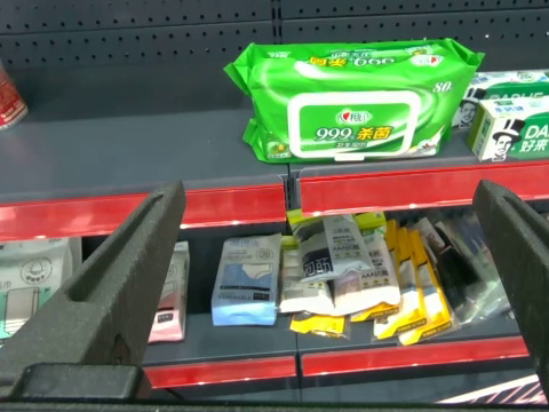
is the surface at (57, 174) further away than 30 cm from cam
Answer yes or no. Yes
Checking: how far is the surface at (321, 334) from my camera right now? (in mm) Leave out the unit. 660
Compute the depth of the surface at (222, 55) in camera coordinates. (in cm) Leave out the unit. 54.1
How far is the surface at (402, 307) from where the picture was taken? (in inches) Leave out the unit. 25.0
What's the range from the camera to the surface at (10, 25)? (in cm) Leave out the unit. 53.7
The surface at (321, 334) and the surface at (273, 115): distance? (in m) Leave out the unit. 0.483
